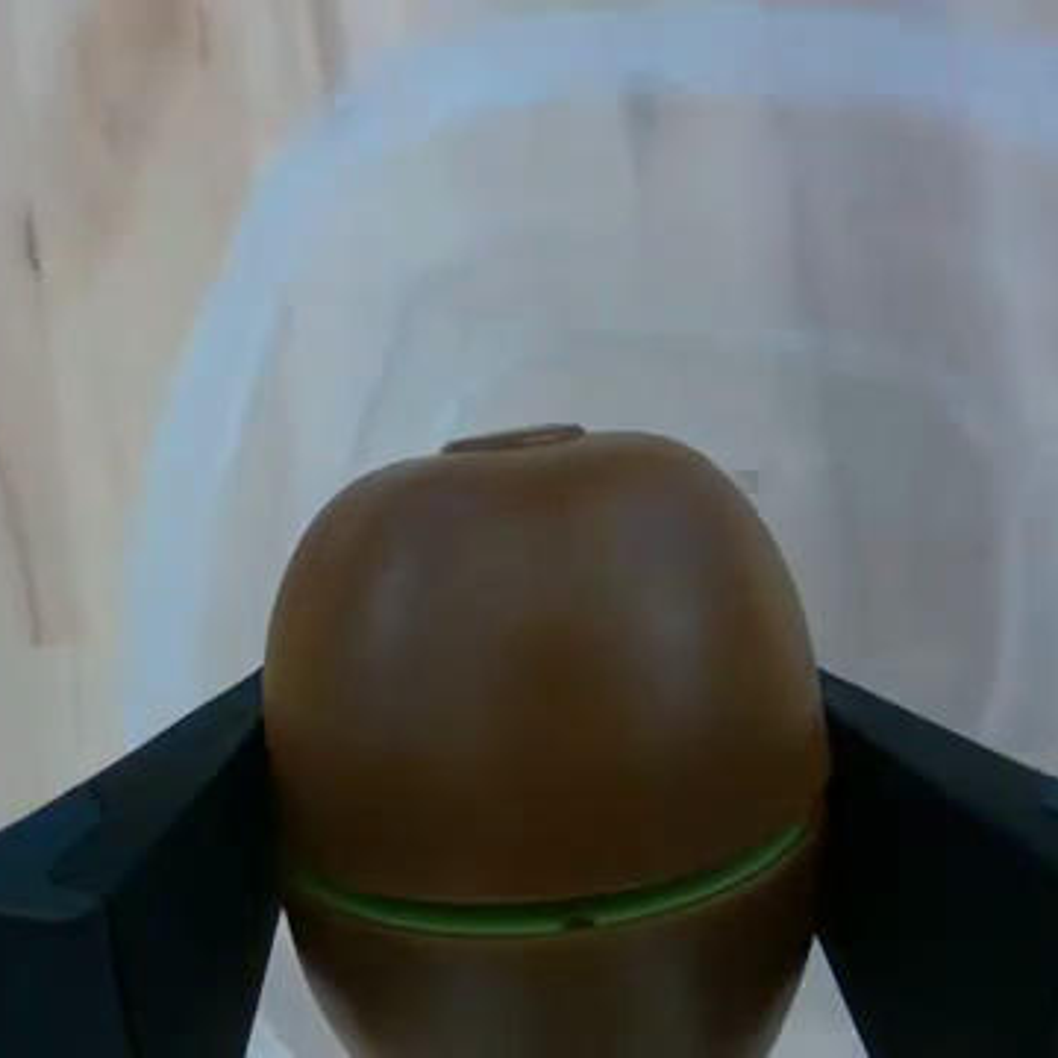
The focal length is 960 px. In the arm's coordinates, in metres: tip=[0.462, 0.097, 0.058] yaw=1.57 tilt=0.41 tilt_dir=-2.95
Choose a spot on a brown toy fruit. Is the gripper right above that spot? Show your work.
Brown toy fruit: at (539, 721)
Spot straight below the gripper: (526, 704)
Gap right in the picture: about 0.001 m
Gap up in the picture: about 0.004 m
Picture right, in the arm's axes = (cos(yaw), sin(yaw)) = (cos(1.57), sin(1.57)) = (0.001, 1.000)
Picture up, in the arm's axes = (-sin(yaw), cos(yaw)) = (-1.000, 0.001)
Move = gap right * picture right + gap up * picture up = 0.001 * (0.001, 1.000) + 0.004 * (-1.000, 0.001) = (-0.004, 0.001) m
Goal = tip + move = (0.462, 0.097) + (-0.004, 0.001) = (0.458, 0.098) m
Length of the move = sqrt((-0.004)^2 + 0.001^2) = 0.004 m
Lined up (within 0.02 m)? 0.004 < 0.02, so yes
